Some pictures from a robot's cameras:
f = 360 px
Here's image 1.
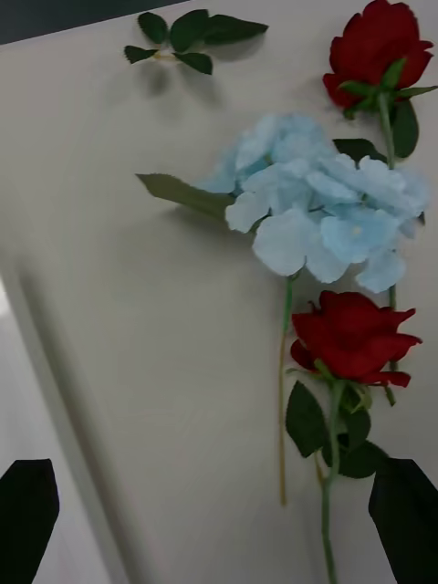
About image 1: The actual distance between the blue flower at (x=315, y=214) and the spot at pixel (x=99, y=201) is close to 18 centimeters.
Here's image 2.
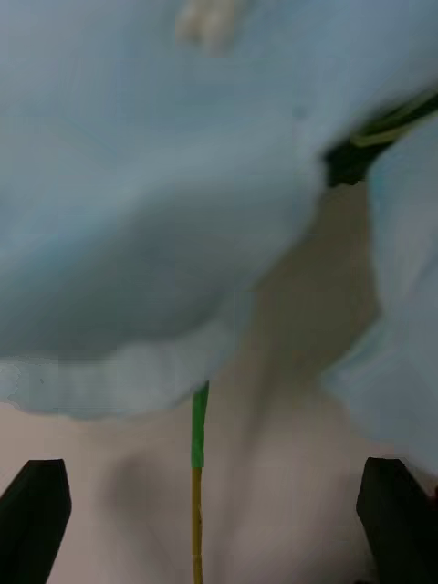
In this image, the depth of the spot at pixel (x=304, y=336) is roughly 12 centimeters.
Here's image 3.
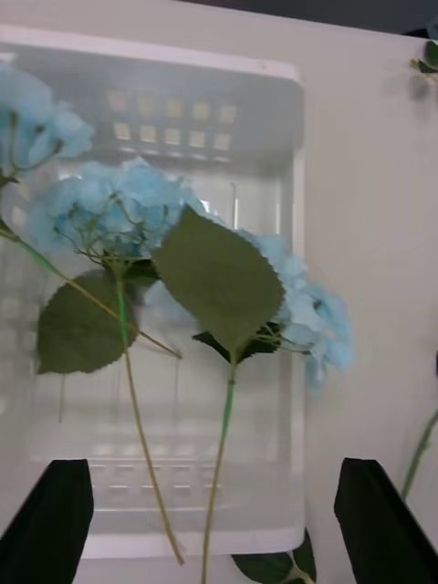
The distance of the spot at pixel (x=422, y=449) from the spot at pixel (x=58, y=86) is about 50 centimeters.
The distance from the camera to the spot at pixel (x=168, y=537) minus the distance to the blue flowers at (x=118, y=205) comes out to -6 centimeters.
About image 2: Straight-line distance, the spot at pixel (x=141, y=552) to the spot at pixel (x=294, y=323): 9 centimeters.
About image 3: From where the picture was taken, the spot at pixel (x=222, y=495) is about 29 centimeters away.
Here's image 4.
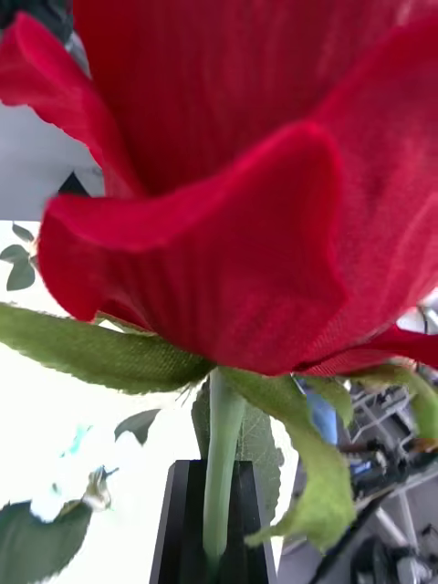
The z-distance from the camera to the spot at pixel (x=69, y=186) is 229 centimeters.
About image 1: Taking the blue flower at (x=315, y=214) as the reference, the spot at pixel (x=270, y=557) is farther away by 4 centimeters.
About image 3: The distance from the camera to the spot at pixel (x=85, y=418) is 34 centimeters.
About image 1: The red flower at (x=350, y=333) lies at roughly 24 centimeters from the camera.
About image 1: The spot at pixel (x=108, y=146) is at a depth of 32 centimeters.
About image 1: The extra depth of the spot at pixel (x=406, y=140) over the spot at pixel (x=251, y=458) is 7 centimeters.
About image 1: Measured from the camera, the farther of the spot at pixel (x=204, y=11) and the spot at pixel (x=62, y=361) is the spot at pixel (x=204, y=11).
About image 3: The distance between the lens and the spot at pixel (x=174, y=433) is 35 centimeters.
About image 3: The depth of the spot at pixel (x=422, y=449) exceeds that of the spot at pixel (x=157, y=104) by 7 centimeters.
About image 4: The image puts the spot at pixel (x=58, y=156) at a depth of 272 centimeters.
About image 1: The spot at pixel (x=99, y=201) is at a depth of 30 centimeters.
